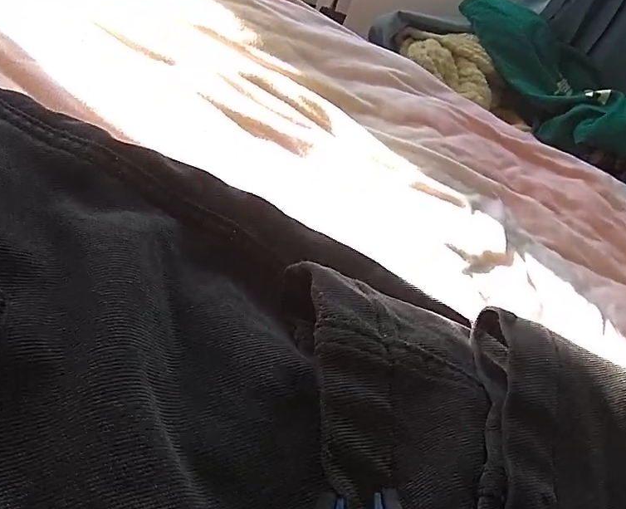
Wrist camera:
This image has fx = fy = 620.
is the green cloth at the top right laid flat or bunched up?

It's bunched up in a loose heap.

quick check: pixel <535, 204> or the bed @ <271, 96> closer to cam?

The bed @ <271, 96>

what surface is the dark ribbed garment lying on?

It's on a rumpled, pale pink and cream sheet, which looks like bedding.

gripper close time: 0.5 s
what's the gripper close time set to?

0.5 s

Using depth, how far is the bed @ <271, 96> from pixel <537, 50>, in inches? A rough figure will do. Say it as you would aloud.

Forty-nine inches

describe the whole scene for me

A dark ribbed garment with visible seams fills the foreground, lying on rumpled pink and cream bedding. Strong sunlight washes out a wide strip of the fabric behind it. At the top right there's a bunched green cloth next to something chunky, knitted-looking and pale yellow.

